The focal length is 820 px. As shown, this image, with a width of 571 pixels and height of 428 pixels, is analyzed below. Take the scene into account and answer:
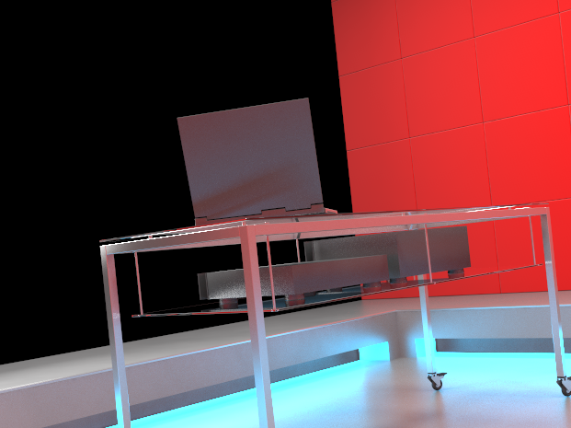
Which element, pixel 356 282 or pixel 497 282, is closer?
pixel 356 282

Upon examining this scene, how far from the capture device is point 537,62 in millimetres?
4650

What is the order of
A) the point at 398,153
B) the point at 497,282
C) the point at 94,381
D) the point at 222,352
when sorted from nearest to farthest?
the point at 94,381 → the point at 222,352 → the point at 497,282 → the point at 398,153

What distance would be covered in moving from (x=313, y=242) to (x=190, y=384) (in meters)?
0.90

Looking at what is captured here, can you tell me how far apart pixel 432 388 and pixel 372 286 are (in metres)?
1.09

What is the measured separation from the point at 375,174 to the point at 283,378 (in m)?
1.89

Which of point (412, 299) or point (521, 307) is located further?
point (412, 299)

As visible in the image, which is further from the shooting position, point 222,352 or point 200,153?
point 222,352

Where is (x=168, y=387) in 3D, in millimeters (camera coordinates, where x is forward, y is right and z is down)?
(3130, -455, 674)

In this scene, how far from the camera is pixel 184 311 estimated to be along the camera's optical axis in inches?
83.4

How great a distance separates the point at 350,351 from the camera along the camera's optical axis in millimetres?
4343

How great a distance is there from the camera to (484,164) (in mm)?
4873

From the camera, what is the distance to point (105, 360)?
128 inches

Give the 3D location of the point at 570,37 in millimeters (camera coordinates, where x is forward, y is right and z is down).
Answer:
(4528, 1519, -939)

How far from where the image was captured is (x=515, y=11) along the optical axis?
4.73 metres

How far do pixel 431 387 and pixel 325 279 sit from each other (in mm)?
1354

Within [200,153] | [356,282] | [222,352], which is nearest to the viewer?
[200,153]

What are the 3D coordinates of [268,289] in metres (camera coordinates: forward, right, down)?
(2.18, -0.05, 0.20)

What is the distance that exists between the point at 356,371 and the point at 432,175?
1.60 m

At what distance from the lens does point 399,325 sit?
4329 mm

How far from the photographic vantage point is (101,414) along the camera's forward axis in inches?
123

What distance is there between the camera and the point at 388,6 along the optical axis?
528cm

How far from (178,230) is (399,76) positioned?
139 inches
